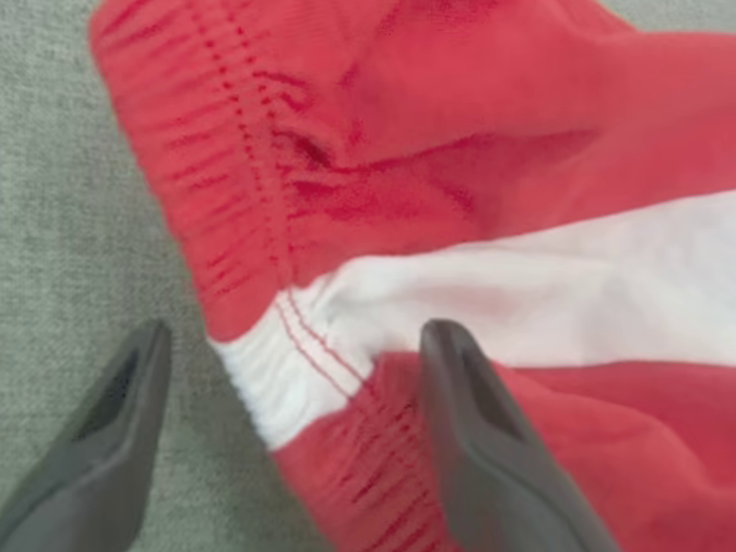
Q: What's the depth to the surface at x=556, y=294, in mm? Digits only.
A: 135
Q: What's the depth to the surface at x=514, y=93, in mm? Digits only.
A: 112
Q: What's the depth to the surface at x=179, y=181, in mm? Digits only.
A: 101
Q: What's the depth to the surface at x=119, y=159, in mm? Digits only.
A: 135
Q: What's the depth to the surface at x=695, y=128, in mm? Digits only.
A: 145
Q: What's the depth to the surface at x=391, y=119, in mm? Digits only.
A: 107
